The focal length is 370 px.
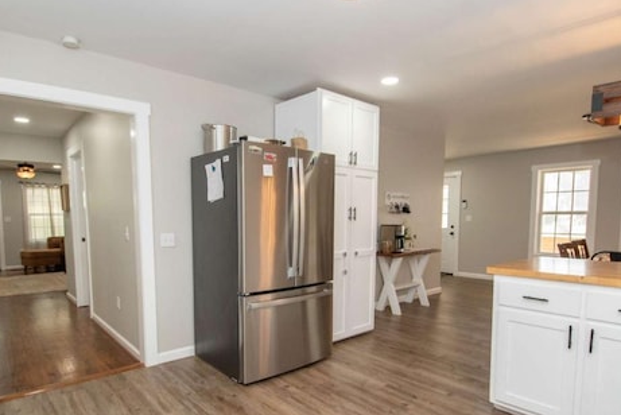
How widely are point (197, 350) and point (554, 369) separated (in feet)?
8.78

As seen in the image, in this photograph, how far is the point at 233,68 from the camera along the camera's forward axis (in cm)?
311

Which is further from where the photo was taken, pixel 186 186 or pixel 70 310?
pixel 70 310

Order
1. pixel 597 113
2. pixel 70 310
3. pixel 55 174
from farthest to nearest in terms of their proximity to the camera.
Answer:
pixel 55 174
pixel 70 310
pixel 597 113

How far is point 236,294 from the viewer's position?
267 cm

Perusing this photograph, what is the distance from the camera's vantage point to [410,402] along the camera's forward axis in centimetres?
245

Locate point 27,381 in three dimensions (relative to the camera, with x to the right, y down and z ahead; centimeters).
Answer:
(-216, 134, 266)

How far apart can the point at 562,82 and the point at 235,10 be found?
3.04 meters

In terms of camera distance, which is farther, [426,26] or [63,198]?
[63,198]

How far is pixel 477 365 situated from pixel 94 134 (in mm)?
4410

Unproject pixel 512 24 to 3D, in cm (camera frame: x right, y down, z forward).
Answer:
(128, -114, 249)

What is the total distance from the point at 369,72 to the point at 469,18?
0.97m

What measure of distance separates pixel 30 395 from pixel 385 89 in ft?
12.6

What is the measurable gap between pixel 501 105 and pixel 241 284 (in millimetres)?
3511

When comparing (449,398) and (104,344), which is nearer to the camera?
(449,398)

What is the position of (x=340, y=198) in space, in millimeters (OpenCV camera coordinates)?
(282, -70, 3589)

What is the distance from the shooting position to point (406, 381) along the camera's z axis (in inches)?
109

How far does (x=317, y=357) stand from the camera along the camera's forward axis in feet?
10.0

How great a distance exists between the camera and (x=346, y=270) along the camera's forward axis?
3647 mm

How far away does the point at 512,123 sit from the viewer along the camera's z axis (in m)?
5.07

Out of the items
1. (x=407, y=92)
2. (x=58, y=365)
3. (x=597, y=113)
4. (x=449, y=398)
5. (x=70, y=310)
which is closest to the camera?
(x=597, y=113)

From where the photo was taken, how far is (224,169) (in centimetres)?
280

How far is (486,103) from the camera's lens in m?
4.18
